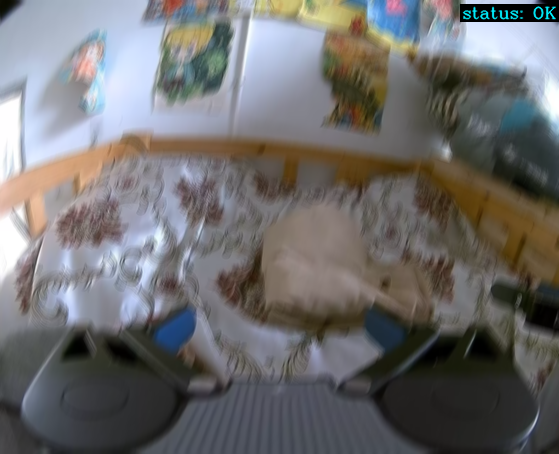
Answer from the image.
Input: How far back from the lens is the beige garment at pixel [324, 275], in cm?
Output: 36.8 cm
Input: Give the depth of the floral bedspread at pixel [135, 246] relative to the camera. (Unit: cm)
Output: 41.1 cm
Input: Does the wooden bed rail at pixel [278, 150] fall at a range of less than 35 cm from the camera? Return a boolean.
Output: False
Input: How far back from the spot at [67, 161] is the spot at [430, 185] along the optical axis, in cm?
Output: 36.5 cm
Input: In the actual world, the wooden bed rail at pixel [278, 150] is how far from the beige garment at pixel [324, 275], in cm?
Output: 58.0 cm
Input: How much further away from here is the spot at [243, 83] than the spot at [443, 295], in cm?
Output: 35.1 cm
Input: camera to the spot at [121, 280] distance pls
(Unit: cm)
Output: 33.2 cm
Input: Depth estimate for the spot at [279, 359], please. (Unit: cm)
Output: 30.1 cm
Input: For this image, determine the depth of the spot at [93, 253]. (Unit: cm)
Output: 33.5 cm
